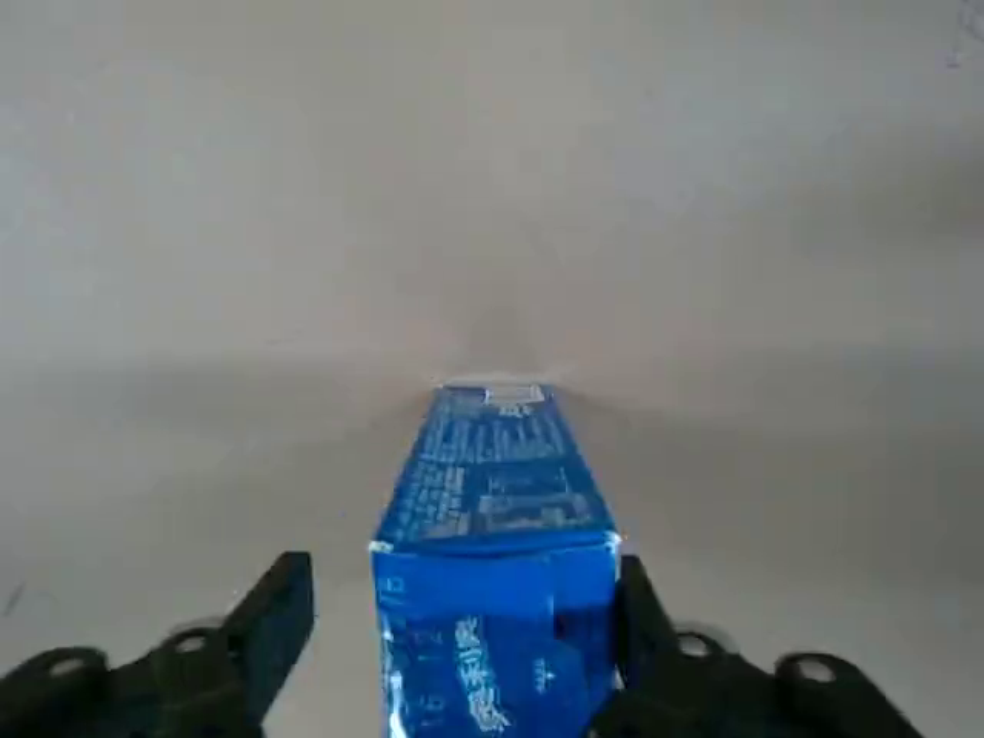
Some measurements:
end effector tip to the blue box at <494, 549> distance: 40 mm
